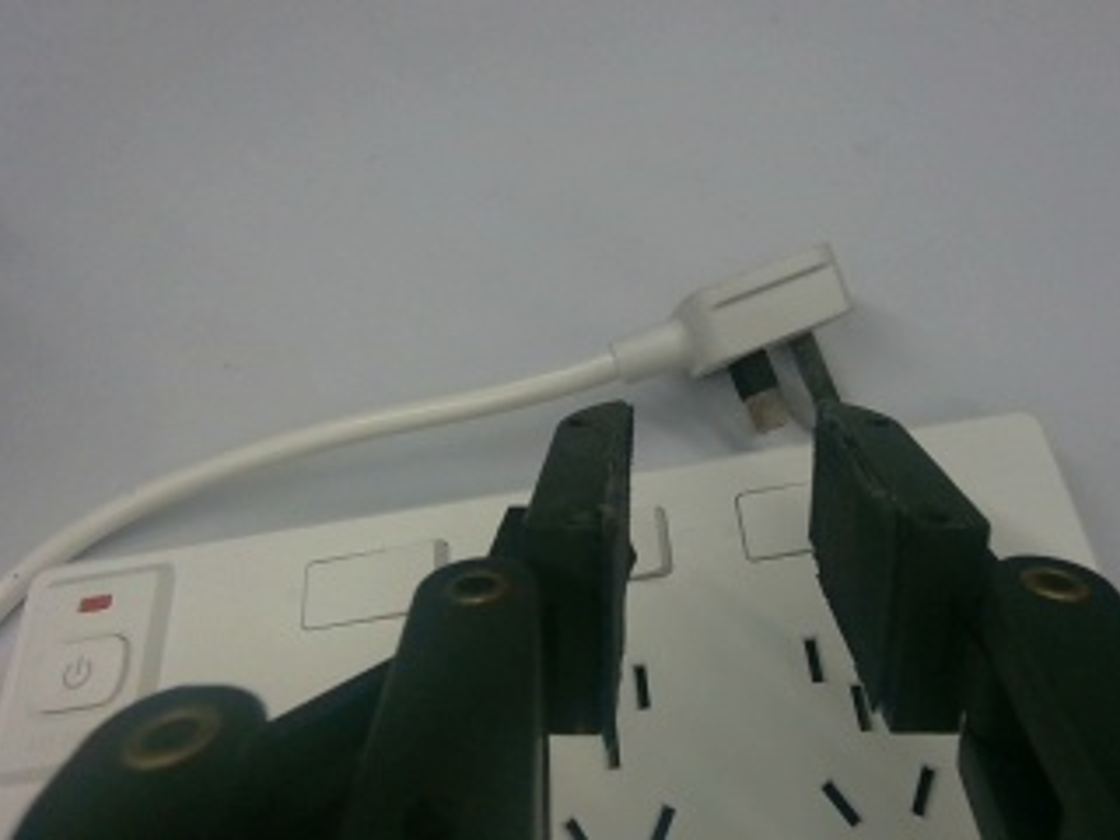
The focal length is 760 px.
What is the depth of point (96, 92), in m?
0.270
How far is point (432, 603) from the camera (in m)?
0.069
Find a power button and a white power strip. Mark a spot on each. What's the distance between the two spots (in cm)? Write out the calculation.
Power button: pixel (82, 666), depth ≈ 14.7 cm
White power strip: pixel (264, 614), depth ≈ 15.0 cm
Offset in the image plane ≈ 3.5 cm
Depth offset = 15.0 − 14.7 = 0.3 cm
Total distance = √(offset in the image plane² + depth offset²) = √(3.5² + 0.3²) = 3.5 cm
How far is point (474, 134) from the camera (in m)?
0.240
